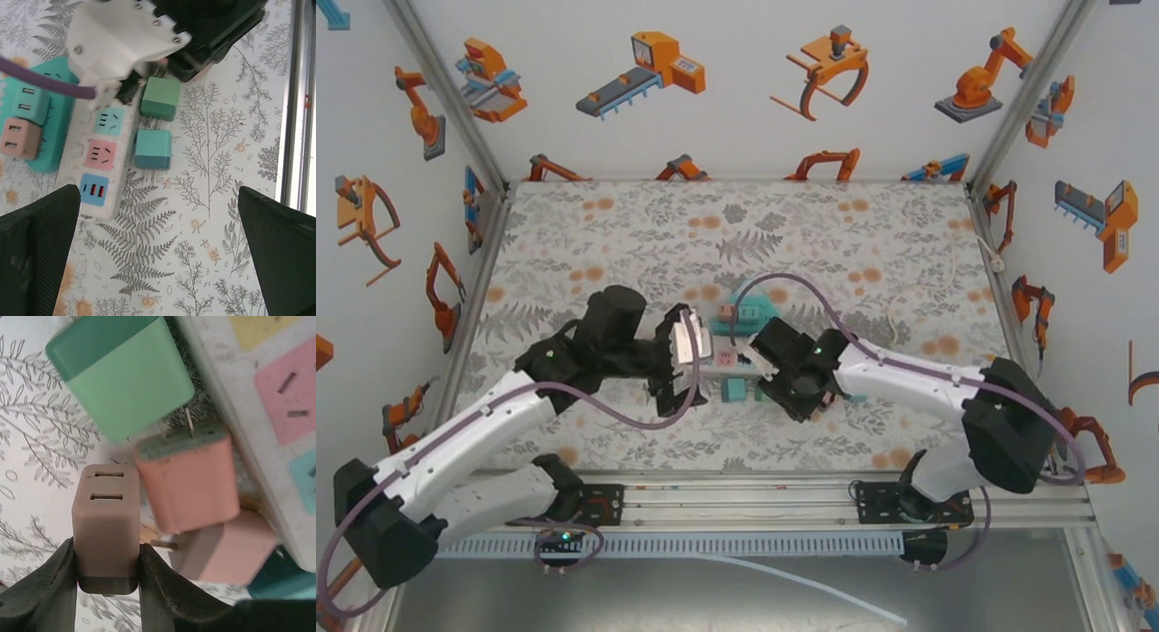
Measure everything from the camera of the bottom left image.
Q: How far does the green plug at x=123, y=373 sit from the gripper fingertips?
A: About 3.0 inches.
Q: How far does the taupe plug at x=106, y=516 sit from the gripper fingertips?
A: About 1.3 inches.
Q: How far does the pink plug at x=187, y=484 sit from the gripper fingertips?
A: About 1.8 inches.
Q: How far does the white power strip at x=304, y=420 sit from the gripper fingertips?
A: About 3.8 inches.
